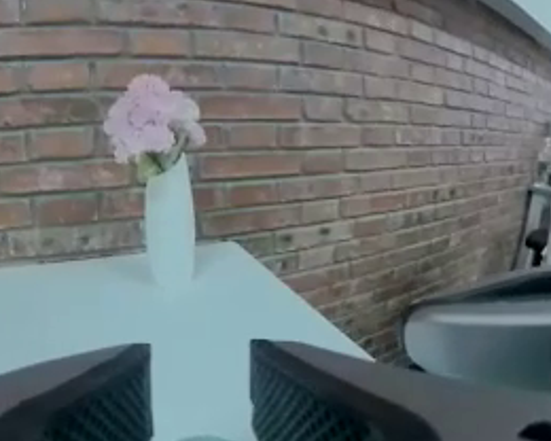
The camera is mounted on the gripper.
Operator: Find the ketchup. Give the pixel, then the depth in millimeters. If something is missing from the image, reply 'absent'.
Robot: absent
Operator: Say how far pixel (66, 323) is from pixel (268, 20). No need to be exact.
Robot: 649 millimeters.
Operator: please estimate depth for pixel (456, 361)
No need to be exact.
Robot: 113 millimeters.
